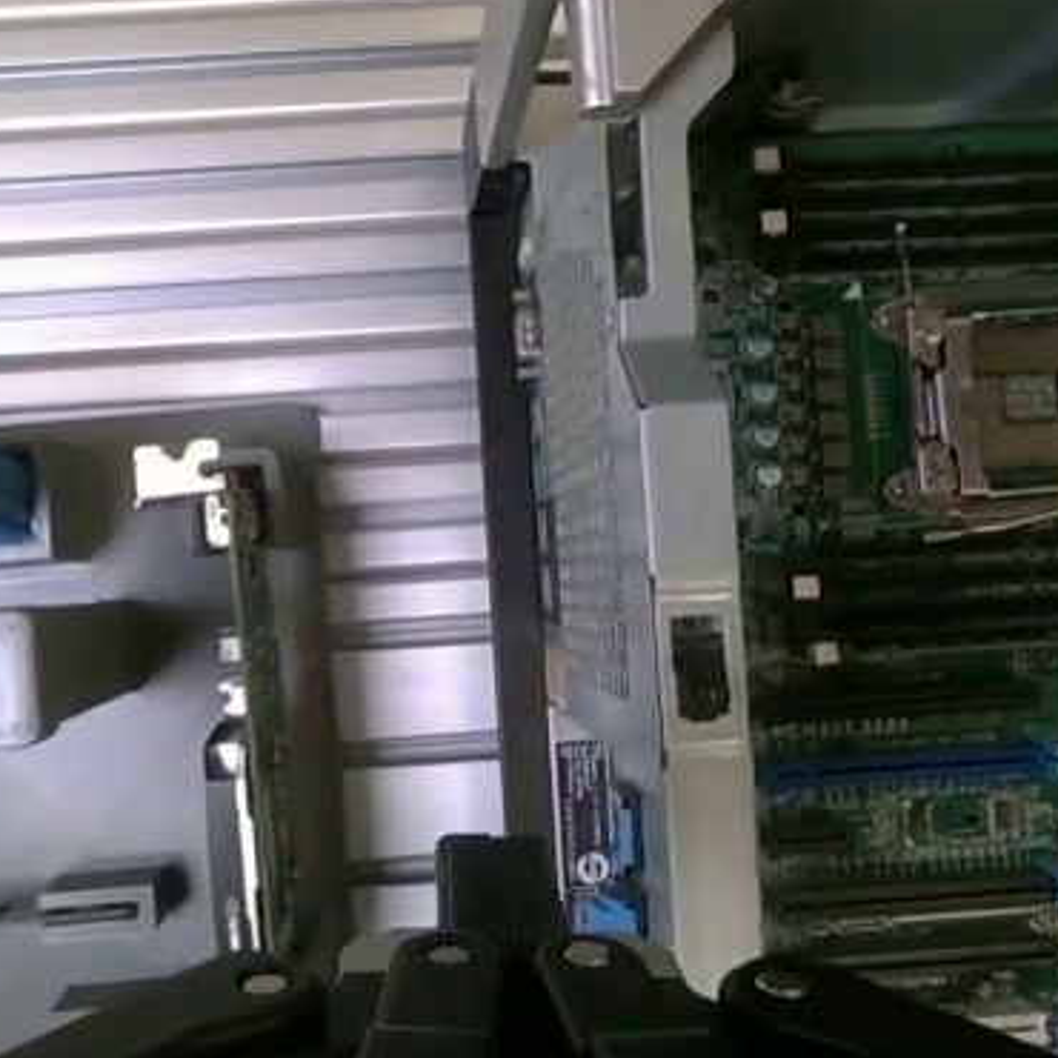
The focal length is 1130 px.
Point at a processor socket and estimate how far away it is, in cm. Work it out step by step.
Pixel: (1036, 398)
Edges: (1020, 281), (1037, 512)
Size in the image = √((1037 - 1020)² + (512 - 281)²) = 232 px
True size ≈ 7.6 cm
Depth = focal length · true size / size in the image = 1130 · 7.6 / 232 = 37.0 cm
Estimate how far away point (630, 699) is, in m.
0.236
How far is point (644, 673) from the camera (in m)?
0.222
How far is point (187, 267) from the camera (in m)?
0.384
